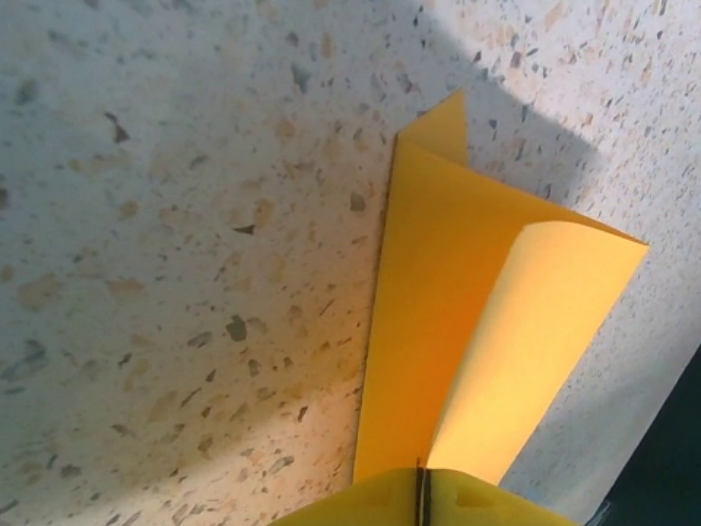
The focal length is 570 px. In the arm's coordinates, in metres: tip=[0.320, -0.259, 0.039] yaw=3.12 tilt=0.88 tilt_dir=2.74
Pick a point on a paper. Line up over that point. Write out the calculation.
Paper: at (463, 234)
Where the gripper would land: (310, 403)
Gap right in the picture ≈ 0.027 m
Gap up in the picture ≈ 0.031 m
Picture right, in the arm's axes = (cos(yaw), sin(yaw)) = (cos(3.12), sin(3.12)) = (-1.000, 0.022)
Picture up, in the arm's axes = (-sin(yaw), cos(yaw)) = (-0.022, -1.000)
Move = gap right * picture right + gap up * picture up = 0.027 * (-1.000, 0.022) + 0.031 * (-0.022, -1.000) = (-0.028, -0.030) m
Goal = tip + move = (0.320, -0.259) + (-0.028, -0.030) = (0.292, -0.289) m
Length of the move = sqrt((-0.028)^2 + (-0.030)^2) = 0.041 m
Lined up already (within 0.02 m)? 0.041 >= 0.02, so no
